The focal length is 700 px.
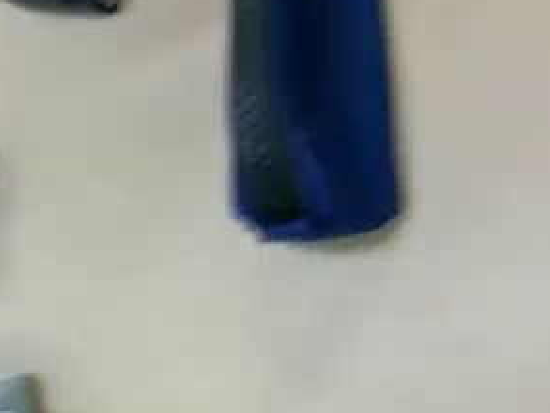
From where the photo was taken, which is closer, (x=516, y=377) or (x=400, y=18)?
(x=516, y=377)

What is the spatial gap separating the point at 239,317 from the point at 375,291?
0.086 metres

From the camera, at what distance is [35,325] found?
48.2cm

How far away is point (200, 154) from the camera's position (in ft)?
1.475

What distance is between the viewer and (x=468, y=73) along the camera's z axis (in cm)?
38.6

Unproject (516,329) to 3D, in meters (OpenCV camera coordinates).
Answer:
(0.129, 0.061, 0.352)

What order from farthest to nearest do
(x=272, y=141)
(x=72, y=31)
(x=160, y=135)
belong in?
(x=72, y=31) > (x=160, y=135) > (x=272, y=141)

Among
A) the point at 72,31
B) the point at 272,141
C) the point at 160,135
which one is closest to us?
the point at 272,141

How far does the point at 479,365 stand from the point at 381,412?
2.36 inches

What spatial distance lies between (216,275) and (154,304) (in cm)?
4.8

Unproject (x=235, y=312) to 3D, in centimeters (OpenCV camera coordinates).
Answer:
(-2.3, 6.4, 41.9)

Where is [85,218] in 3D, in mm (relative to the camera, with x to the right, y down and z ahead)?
(-133, 7, 480)

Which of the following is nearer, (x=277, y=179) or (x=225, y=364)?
(x=277, y=179)

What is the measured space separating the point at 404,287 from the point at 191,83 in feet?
0.644

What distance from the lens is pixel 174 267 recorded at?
44.2 centimetres

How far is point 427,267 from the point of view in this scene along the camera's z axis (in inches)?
14.84

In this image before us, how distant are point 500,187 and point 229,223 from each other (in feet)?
0.541

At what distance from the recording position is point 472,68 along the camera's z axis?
1.266 feet

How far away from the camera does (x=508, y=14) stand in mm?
382

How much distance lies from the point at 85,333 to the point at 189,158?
0.140 meters

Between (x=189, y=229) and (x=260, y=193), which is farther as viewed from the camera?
(x=189, y=229)

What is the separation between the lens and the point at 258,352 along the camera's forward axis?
408 mm

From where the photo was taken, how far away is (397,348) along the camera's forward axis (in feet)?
1.232
